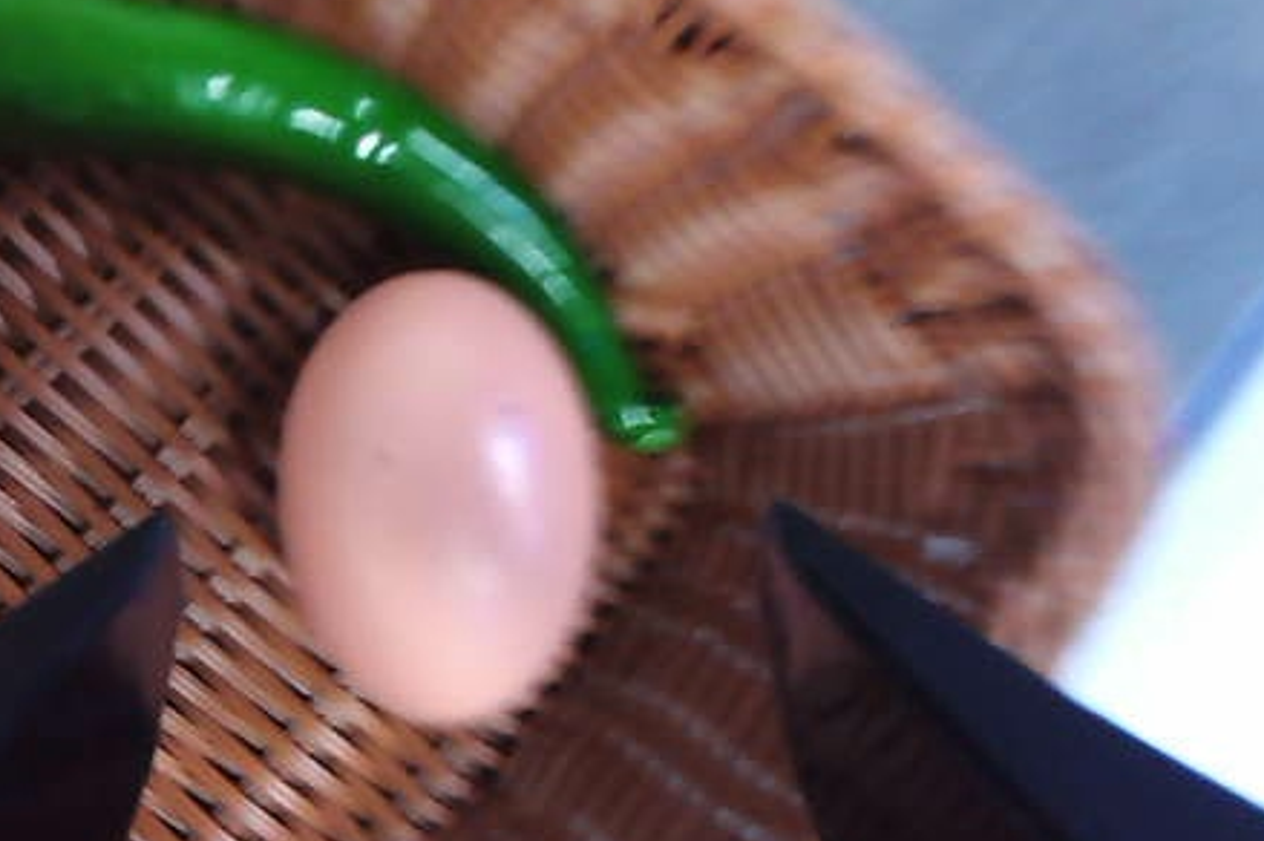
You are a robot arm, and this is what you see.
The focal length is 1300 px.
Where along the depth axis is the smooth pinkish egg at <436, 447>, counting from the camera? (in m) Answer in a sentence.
Measured from the camera, the smooth pinkish egg at <436, 447> is 0.17 meters away.
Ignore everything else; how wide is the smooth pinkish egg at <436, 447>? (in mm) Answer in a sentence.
A grasp on the smooth pinkish egg at <436, 447> requires a jaw opening of about 43 millimeters.
